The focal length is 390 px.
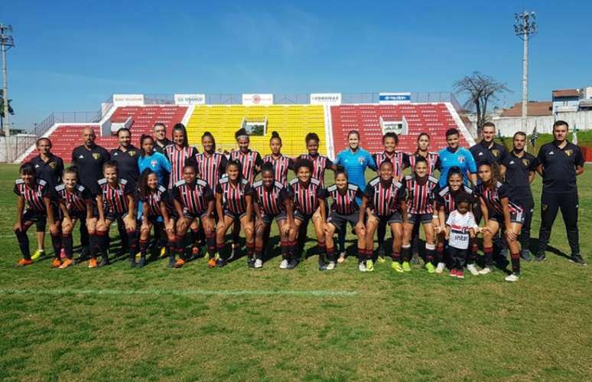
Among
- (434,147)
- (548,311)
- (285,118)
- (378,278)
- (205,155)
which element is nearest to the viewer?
(548,311)

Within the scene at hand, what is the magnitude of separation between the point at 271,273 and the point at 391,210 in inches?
78.4

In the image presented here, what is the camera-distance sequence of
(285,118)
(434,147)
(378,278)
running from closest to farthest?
(378,278), (434,147), (285,118)

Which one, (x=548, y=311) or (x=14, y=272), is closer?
(x=548, y=311)

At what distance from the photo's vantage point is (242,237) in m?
7.79

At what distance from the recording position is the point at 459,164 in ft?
20.2

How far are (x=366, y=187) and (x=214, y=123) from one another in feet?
113

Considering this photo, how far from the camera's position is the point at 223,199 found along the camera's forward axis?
233 inches

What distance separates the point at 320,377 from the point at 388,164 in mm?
3242

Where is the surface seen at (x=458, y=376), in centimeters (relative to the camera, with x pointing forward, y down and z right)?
(296, 142, 125)

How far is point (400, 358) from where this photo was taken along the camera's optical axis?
3.21 metres

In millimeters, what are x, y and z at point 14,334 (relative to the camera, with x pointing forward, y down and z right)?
(3645, 1352, -2664)

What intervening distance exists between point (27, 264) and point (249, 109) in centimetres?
3684

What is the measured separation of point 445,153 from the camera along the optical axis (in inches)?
248

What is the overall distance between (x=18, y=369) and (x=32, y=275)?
2.77 meters

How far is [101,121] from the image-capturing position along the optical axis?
38.6 m

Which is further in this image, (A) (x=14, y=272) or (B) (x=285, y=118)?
(B) (x=285, y=118)

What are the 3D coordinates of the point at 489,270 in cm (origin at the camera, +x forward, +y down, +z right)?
(536, 110, 268)

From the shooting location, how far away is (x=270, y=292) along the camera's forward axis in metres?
4.74

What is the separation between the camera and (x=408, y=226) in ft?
18.4

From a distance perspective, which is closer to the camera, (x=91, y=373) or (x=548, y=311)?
(x=91, y=373)

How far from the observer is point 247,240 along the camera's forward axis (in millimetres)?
5836

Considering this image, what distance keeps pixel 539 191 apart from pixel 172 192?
523 inches
